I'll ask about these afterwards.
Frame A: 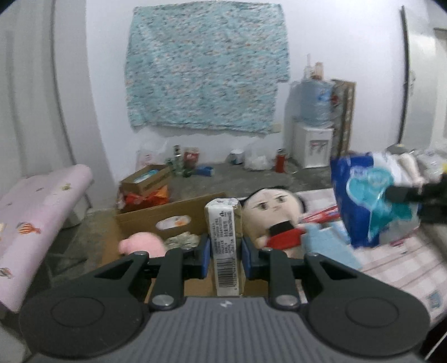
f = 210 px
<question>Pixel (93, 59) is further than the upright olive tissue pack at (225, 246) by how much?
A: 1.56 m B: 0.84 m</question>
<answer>B</answer>
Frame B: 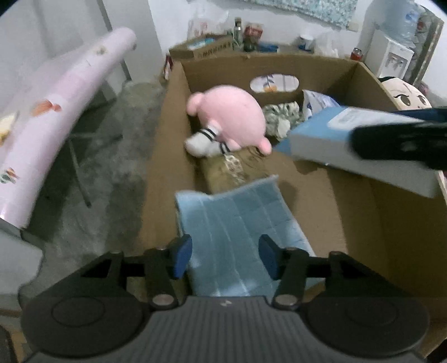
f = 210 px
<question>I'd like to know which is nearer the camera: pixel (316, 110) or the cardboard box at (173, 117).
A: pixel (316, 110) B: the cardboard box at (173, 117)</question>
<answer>B</answer>
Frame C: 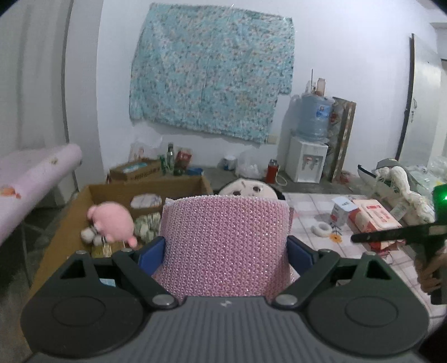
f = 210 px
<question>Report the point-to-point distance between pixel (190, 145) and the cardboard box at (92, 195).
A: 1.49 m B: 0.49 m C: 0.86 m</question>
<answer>A</answer>
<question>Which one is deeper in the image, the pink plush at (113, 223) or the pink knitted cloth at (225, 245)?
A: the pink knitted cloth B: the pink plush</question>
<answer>B</answer>
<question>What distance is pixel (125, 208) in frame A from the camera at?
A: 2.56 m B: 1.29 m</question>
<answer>B</answer>
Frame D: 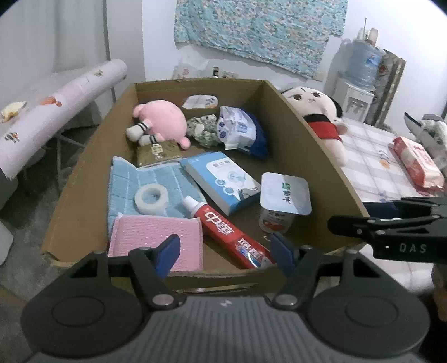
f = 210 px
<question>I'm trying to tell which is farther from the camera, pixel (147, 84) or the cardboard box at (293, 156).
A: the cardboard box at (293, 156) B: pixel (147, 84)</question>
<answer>B</answer>
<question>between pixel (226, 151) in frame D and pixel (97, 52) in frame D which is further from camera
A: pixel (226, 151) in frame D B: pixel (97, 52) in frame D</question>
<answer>B</answer>
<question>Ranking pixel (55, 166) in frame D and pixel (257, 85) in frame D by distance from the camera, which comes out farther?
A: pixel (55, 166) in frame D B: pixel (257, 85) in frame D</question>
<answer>A</answer>
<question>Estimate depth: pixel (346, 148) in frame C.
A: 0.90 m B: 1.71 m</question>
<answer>B</answer>
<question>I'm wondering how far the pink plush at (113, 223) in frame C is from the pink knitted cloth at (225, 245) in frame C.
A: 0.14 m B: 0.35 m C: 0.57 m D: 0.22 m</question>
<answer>B</answer>
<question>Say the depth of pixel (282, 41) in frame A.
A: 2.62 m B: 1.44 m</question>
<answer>B</answer>
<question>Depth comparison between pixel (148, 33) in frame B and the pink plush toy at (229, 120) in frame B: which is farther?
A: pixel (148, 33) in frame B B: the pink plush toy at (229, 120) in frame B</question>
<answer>A</answer>
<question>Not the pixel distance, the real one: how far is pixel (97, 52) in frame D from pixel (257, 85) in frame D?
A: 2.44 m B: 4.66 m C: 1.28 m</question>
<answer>C</answer>
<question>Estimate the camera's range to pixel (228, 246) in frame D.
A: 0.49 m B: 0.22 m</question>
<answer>B</answer>
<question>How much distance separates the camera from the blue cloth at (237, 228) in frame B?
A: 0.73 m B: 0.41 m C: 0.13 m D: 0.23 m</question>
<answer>D</answer>
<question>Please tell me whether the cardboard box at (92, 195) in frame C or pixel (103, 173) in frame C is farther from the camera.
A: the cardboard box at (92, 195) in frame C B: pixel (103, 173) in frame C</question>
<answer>B</answer>
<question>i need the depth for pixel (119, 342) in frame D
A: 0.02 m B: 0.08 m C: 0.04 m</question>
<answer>C</answer>
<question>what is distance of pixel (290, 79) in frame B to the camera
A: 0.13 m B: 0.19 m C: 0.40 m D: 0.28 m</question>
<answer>D</answer>
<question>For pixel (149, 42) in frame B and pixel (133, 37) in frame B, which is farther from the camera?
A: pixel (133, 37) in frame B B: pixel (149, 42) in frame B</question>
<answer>B</answer>
